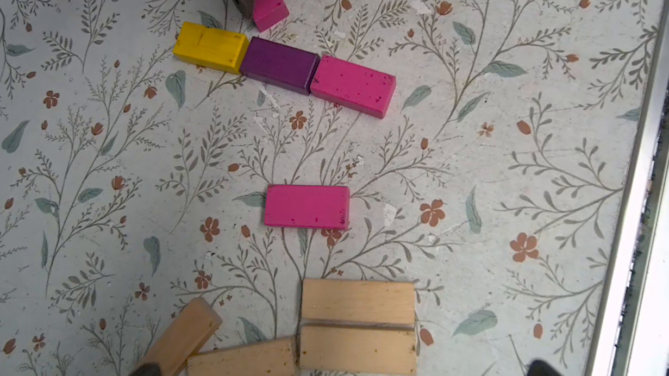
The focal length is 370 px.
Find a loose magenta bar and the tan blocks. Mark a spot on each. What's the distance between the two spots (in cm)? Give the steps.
Loose magenta bar: pixel (306, 206), depth ≈ 26.0 cm
Tan blocks: pixel (358, 335), depth ≈ 23.8 cm
Offset in the image plane ≈ 8.5 cm
Depth offset = 26.0 − 23.8 = 2.2 cm
Distance = √(offset in the image plane² + depth offset²) = √(8.5² + 2.2²) = 8.8 cm
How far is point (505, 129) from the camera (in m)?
0.263
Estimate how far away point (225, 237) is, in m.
0.280
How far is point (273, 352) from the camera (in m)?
0.244
